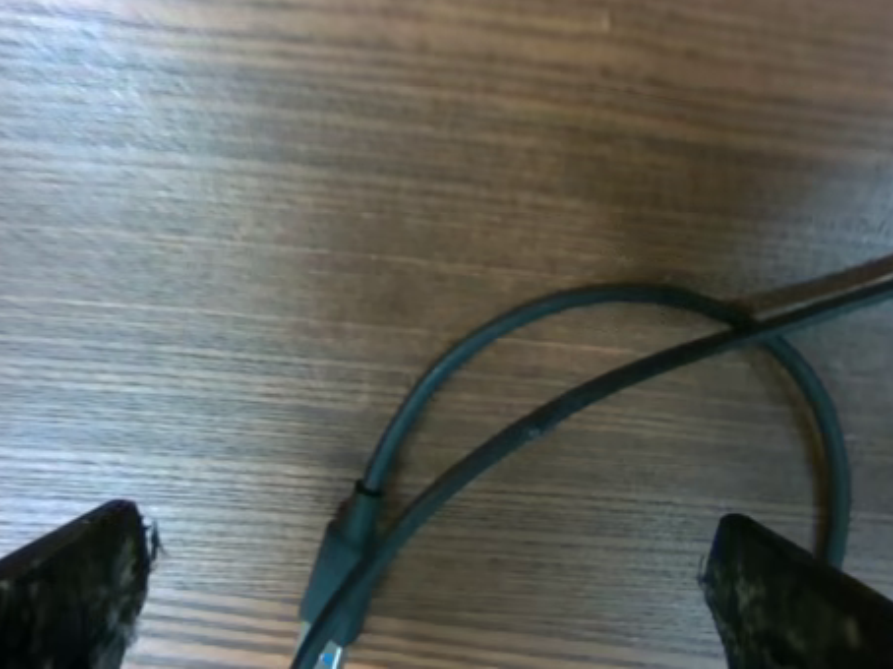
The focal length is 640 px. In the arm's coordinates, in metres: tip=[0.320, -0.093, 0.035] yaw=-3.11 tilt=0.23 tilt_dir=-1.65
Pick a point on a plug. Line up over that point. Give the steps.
Plug: pixel (349, 538)
Spot straight below the gripper: (426, 420)
Gap right in the image ≈ -0.018 m
Gap up in the image ≈ -0.028 m
Image right, in the arm's axes = (cos(yaw), sin(yaw)) = (cos(-3.11), sin(-3.11)) = (-1.000, -0.032)
Image up, in the arm's axes = (-sin(yaw), cos(yaw)) = (0.032, -1.000)
Move = gap right · image right + gap up · image up = -0.018 · (-1.000, -0.032) + (-0.028) · (0.032, -1.000) = (0.017, 0.029) m
New position = tip + move = (0.320, -0.093) + (0.017, 0.029) = (0.337, -0.064) m
Length of the move = √(0.017² + 0.029²) = 0.034 m
Lined up already (within 0.02 m)? 0.034 ≥ 0.02, so no
